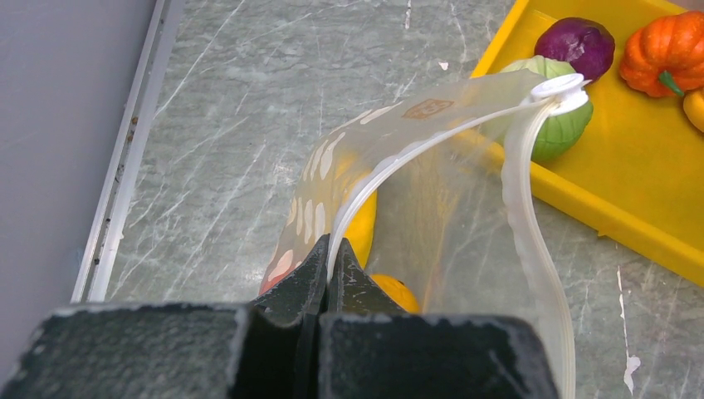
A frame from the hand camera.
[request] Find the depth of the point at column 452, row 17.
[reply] 43.4 cm
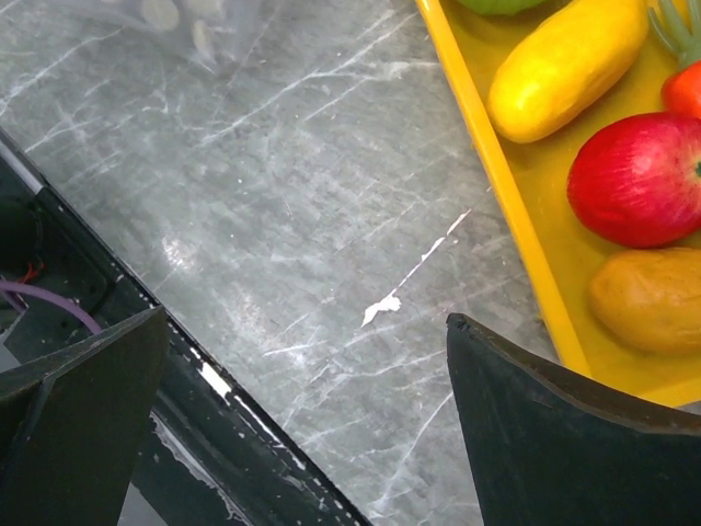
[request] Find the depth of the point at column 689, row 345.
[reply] 27.1 cm
